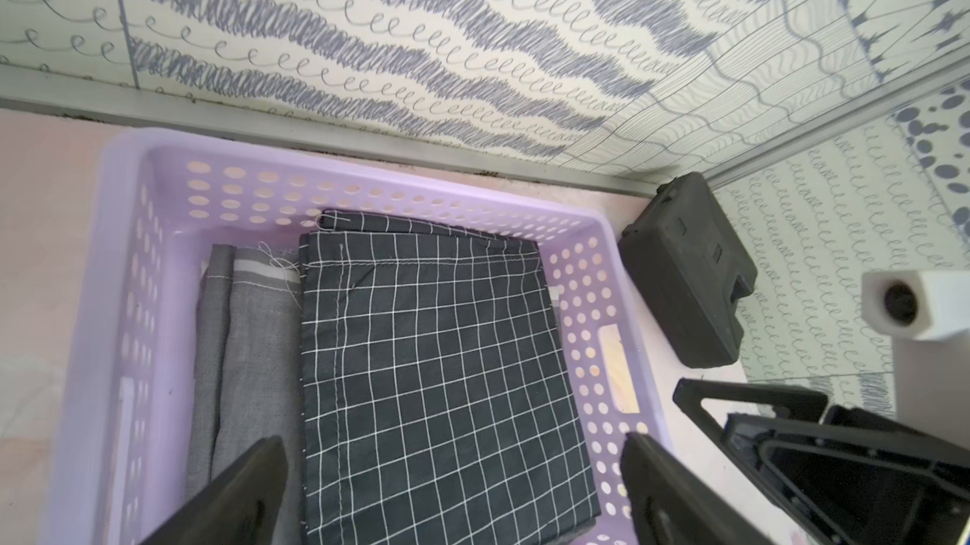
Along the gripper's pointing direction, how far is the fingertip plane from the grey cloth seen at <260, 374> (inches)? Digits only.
3.1
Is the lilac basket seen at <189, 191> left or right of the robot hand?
left
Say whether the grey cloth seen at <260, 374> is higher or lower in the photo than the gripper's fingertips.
higher
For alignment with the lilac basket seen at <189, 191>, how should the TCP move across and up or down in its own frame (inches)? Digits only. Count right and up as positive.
(-5.2, 1.3)
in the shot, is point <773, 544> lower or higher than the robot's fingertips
lower
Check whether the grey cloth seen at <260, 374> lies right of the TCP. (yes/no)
no
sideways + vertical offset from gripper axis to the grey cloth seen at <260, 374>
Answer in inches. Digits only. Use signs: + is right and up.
(-4.0, -2.0)
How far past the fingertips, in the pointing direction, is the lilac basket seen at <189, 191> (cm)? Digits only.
11.1
